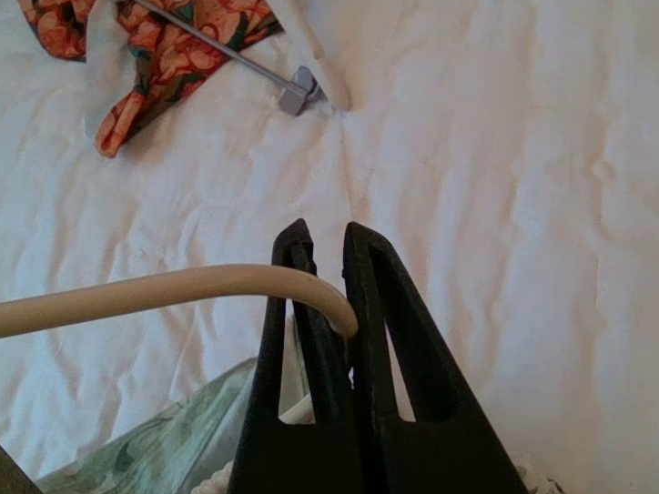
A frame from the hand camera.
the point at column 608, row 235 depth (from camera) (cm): 46.1
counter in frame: No
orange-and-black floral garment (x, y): column 161, row 17
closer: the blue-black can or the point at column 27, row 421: Blue-black can not visible
